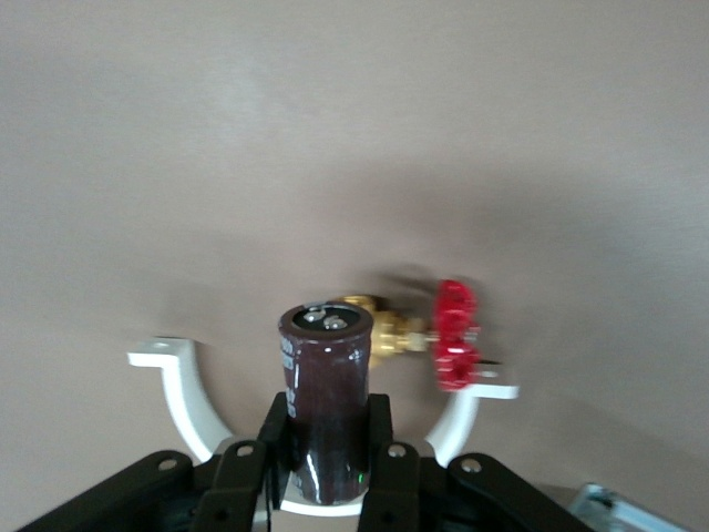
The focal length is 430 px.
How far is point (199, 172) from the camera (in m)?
0.22
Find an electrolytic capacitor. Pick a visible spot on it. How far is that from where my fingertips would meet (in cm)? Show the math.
Where the fingertips would meet: pixel (331, 433), depth ~ 16.4 cm
Electrolytic capacitor: pixel (324, 402), depth ~ 13.3 cm
Forward = object depth - fingertip depth = 13.3 - 16.4 = -3.1 cm
Right of the fingertips ~ 0.0 cm
Down from the fingertips ~ -2.1 cm
Total distance = sqrt(forward**2 + right**2 + down**2) = sqrt((-3.1)**2 + 0.0**2 + (-2.1)**2) = 3.7 cm
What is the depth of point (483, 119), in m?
0.20
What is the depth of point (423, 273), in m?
0.22
